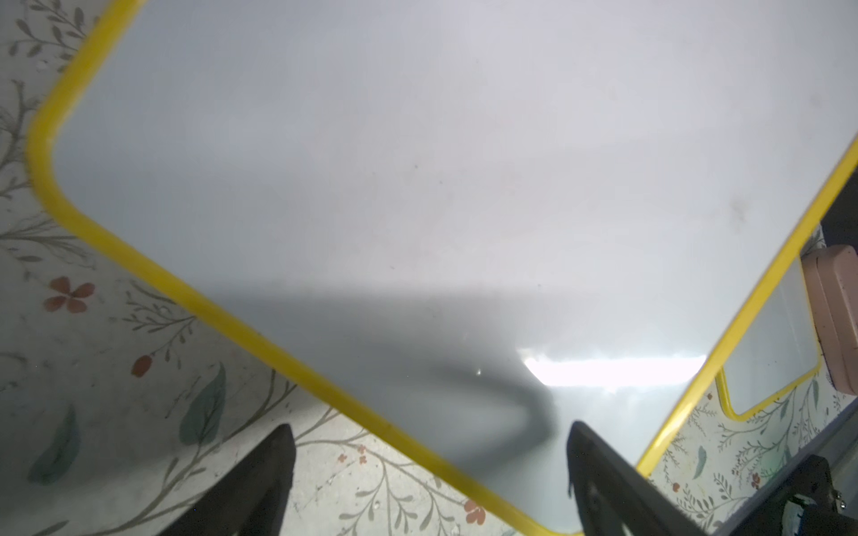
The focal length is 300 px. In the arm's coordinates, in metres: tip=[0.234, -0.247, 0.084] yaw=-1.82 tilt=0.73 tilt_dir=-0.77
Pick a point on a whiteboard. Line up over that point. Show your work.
Whiteboard: at (417, 186)
Spot straight below the gripper: (375, 389)
Error right in the picture ≈ -0.008 m, after correcting for the viewing angle (in raw pixels, the point is right of the landing spot)
Error up in the picture ≈ 0.073 m
Picture right, in the arm's axes = (cos(yaw), sin(yaw)) = (cos(-1.82), sin(-1.82)) = (-0.247, -0.969)
Picture up, in the arm's axes = (-sin(yaw), cos(yaw)) = (0.969, -0.247)
Move = error right × picture right + error up × picture up = -0.008 × (-0.247, -0.969) + 0.073 × (0.969, -0.247) = (0.073, -0.010) m
Goal = tip + move = (0.234, -0.247) + (0.073, -0.010) = (0.307, -0.257) m
Distance to move = √(0.073² + (-0.010)²) = 0.074 m
Lined up to begin with (within 0.02 m)? 0.074 ≥ 0.02, so no
